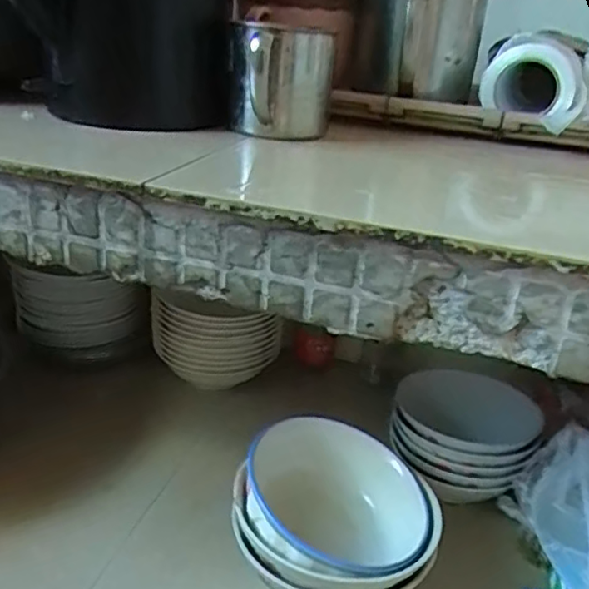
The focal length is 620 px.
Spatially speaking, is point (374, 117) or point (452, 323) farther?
point (374, 117)

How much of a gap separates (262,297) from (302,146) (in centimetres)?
19.2

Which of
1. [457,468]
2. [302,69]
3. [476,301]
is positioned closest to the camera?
[476,301]

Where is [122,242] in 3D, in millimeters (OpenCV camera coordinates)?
(-108, -33, 389)

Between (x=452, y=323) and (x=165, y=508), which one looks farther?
(x=165, y=508)

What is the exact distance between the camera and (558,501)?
508mm

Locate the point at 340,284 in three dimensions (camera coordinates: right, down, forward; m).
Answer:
(0.026, -0.005, 0.352)

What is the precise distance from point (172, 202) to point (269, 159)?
0.168 m

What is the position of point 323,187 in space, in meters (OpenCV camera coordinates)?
(0.026, -0.096, 0.559)

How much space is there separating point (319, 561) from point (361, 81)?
46.3 cm

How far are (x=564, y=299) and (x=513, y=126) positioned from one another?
283 millimetres

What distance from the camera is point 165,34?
528 mm

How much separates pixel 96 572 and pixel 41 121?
0.400 meters

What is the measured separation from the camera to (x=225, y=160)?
1.700 feet

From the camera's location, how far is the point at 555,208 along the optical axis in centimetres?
66.6

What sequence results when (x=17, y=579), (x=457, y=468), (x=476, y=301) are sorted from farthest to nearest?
(x=457, y=468), (x=17, y=579), (x=476, y=301)

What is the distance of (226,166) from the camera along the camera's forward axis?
0.520m

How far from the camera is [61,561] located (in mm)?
577

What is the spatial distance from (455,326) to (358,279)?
61mm

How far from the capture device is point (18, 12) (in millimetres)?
495

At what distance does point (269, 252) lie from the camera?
0.357 m

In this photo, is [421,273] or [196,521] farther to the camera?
[196,521]

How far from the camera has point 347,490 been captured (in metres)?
0.558
